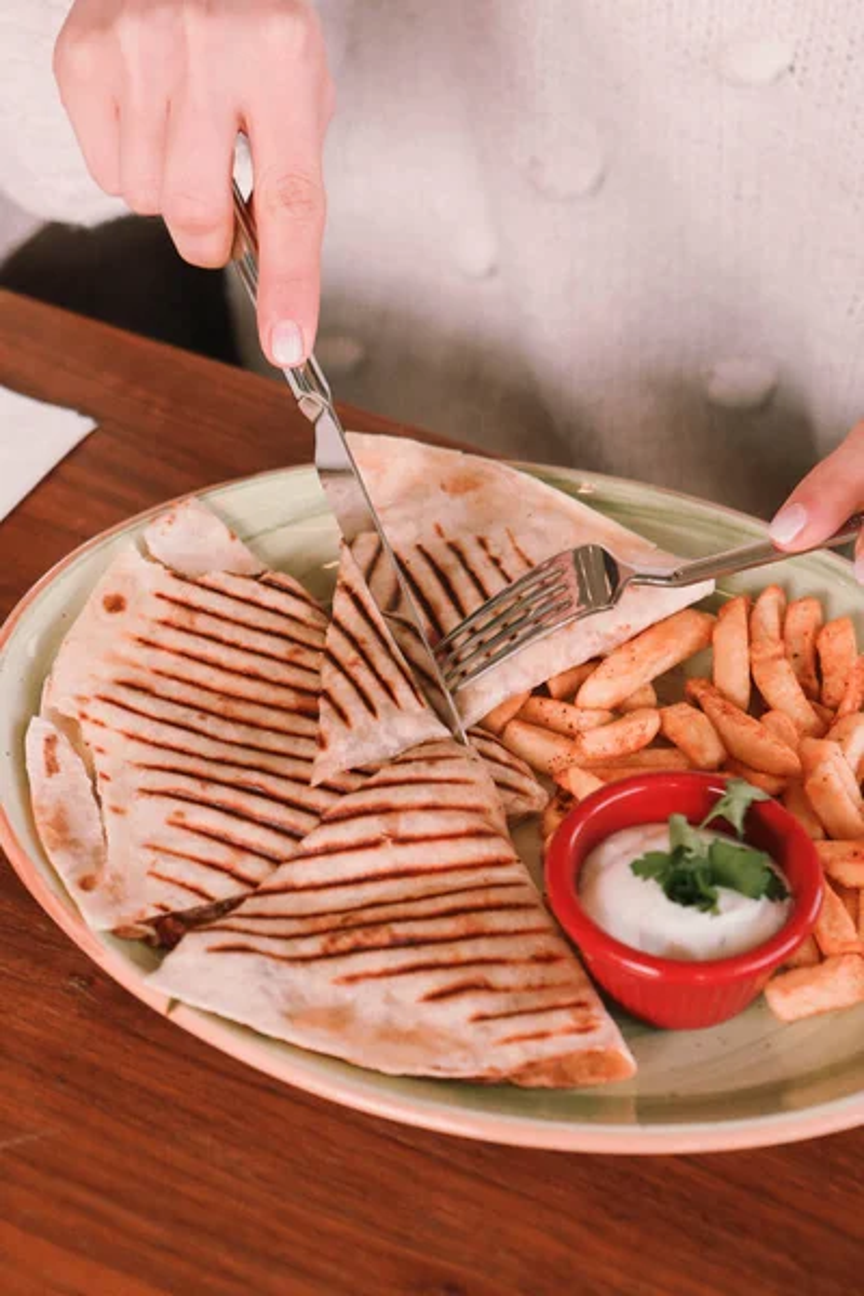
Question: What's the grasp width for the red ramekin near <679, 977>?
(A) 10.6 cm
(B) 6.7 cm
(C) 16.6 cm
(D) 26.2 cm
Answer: B

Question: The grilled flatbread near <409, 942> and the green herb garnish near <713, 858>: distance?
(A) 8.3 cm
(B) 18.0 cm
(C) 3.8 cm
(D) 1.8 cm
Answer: A

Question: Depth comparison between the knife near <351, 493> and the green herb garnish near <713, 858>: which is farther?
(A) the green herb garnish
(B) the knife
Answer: B

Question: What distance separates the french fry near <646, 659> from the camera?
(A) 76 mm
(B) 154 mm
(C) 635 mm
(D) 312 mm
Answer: C

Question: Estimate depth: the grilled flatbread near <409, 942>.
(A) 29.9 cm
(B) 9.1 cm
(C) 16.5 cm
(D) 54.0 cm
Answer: D

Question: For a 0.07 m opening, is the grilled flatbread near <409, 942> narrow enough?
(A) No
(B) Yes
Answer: A

